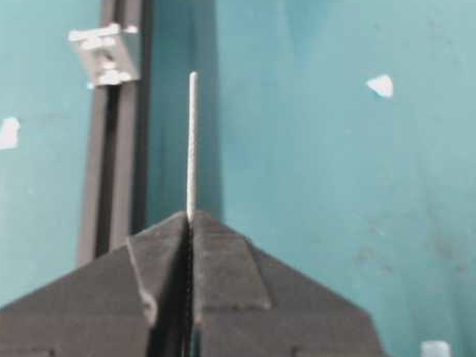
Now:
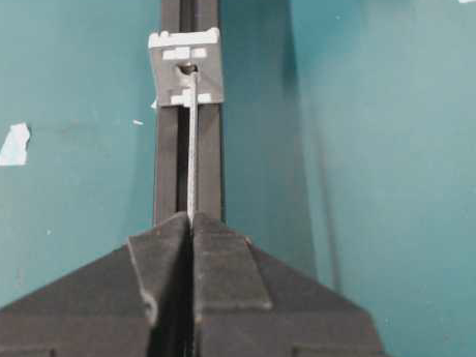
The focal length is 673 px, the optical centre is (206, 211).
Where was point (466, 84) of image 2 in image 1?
[349, 54]
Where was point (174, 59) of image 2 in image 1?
[90, 48]
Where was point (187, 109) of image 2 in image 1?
[117, 86]
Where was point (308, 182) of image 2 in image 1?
[222, 140]
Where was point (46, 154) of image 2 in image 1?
[29, 139]
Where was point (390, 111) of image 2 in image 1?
[288, 81]
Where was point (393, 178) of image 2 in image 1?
[287, 130]
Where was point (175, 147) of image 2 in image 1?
[103, 114]
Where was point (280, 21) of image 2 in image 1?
[208, 23]
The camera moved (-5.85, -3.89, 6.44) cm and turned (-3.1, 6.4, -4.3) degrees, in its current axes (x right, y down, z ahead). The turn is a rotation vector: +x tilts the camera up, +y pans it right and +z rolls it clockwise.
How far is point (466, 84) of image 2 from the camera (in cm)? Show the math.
In image 1: (349, 54)
Lens distortion: small
With the camera's turn undone = (349, 54) rotated by (3.1, -6.4, 4.3) degrees = (286, 27)
Parallax in x = 286 − 466 = -180 px
Pixels from centre = 286 − 206 = 80 px
Depth = (focal length × move right − pixels from centre × move ahead) / parallax = (673 × (-5.85) − 80 × 6.44) / (-180) = (-3937.05 − 515.2) / (-180) = -4452.25 / (-180) = 24.7 cm
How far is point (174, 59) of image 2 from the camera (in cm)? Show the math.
In image 1: (90, 48)
Lens distortion: small
With the camera's turn undone = (90, 48) rotated by (3.1, -6.4, 4.3) degrees = (23, -7)
Parallax in x = 23 − 174 = -151 px
Pixels from centre = 23 − 206 = -183 px
Depth = (focal length × move right − pixels from centre × move ahead) / parallax = (673 × (-5.85) − (-183) × 6.44) / (-151) = (-3937.05 − (-1178.52)) / (-151) = -2758.53 / (-151) = 18.3 cm
